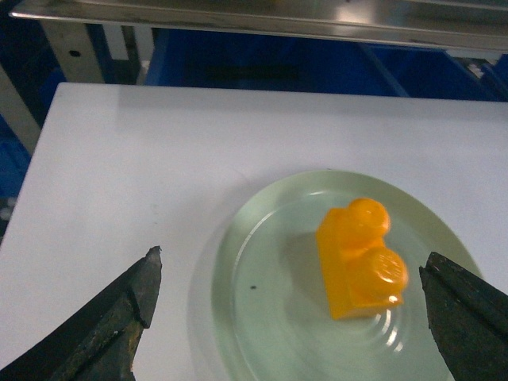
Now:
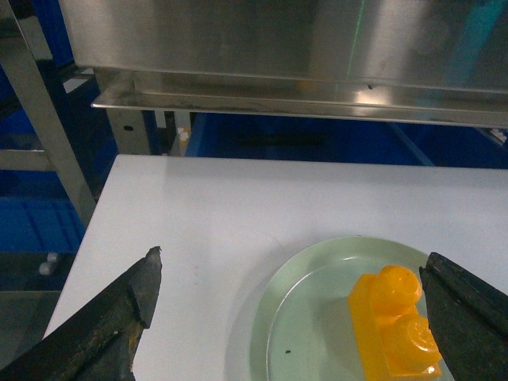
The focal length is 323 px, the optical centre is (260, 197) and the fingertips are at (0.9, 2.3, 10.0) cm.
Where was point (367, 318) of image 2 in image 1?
[334, 252]
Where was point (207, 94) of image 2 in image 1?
[160, 5]
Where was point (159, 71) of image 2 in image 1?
out of view
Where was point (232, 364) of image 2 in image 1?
[194, 302]
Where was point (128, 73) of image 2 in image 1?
out of view
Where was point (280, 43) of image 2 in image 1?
out of view
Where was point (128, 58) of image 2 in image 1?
out of view
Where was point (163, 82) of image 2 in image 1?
out of view
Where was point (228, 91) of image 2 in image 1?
[186, 4]
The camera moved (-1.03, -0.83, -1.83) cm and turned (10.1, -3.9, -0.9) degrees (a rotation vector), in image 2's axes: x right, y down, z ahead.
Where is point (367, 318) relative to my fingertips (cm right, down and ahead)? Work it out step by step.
In image 1: (334, 252)
Lens distortion: small
Corrected for the turn = (334, 252) rotated by (-10.1, 3.9, 0.9) degrees = (360, 316)
Disparity in x = 360 - 367 = -7 px, too small to triangulate
Estimated depth: about 19.7 cm
Right of the camera = (x - centre x) * depth / focal length = (367 - 260) * 19.7 / 323 = 6.5 cm
Down from the camera = (y - centre y) * depth / focal length = (318 - 197) * 19.7 / 323 = 7.4 cm
From the fingertips = (right, down, depth) - fingertips = (6.5, 7.4, 19.7) - (0.9, 2.3, 10.0) = (5.6, 5.1, 9.7) cm
If I closed now, would that point be between the fingertips? no
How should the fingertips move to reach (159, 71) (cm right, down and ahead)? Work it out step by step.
In image 1: out of view, so can't triangulate
Estimated depth: about 25.6 cm
Right of the camera = (x - centre x) * depth / focal length = (159 - 260) * 25.6 / 323 = -8.0 cm
Down from the camera = (y - centre y) * depth / focal length = (71 - 197) * 25.6 / 323 = -10.0 cm
From the fingertips = (right, down, depth) - fingertips = (-8.0, -10.0, 25.6) - (0.9, 2.3, 10.0) = (-8.9, -12.3, 15.6) cm
If I closed now, would that point be between the fingertips? no
